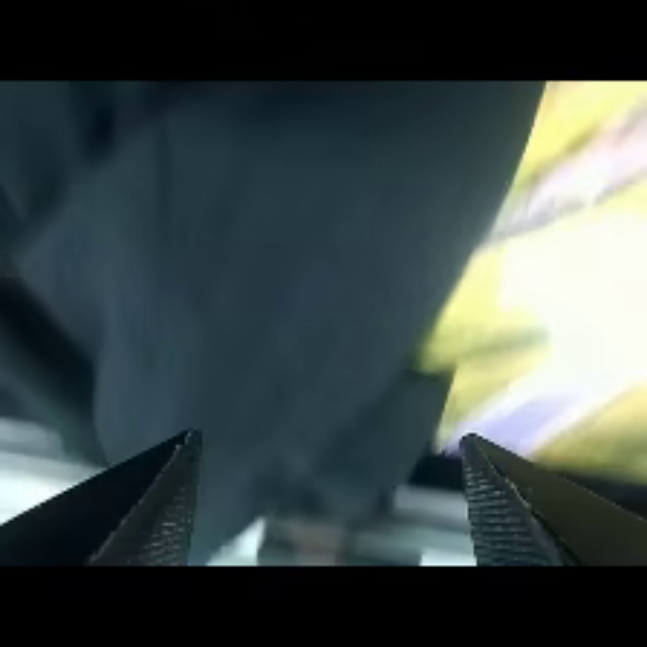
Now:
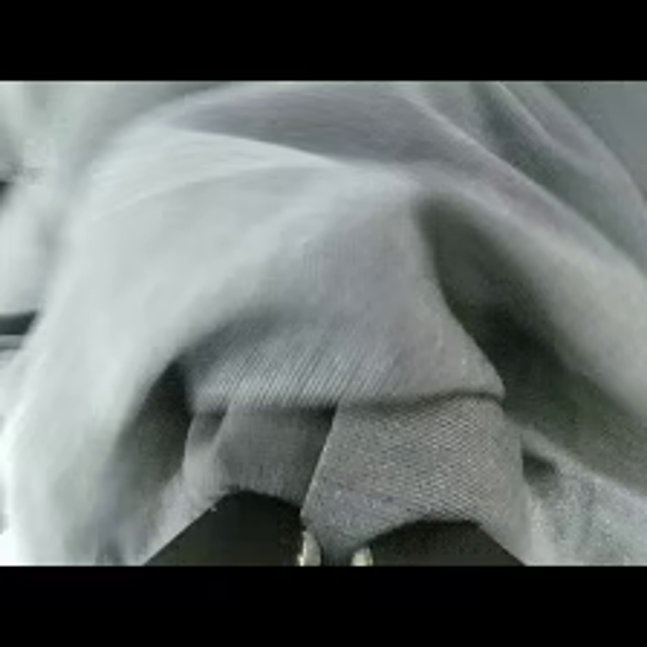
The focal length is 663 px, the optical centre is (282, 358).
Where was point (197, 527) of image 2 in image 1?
on the gripper
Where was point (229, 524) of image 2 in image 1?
on the gripper
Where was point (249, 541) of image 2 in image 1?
on the gripper
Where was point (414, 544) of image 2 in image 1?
on the gripper
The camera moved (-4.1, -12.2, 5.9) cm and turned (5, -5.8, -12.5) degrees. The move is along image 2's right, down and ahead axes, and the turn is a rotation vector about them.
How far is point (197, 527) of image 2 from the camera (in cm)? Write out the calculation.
In image 1: it moves with the camera, so can't triangulate
Depth by eye: about 11.4 cm
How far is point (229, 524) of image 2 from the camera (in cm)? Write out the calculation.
In image 1: it moves with the camera, so can't triangulate
Depth by eye: about 11.6 cm
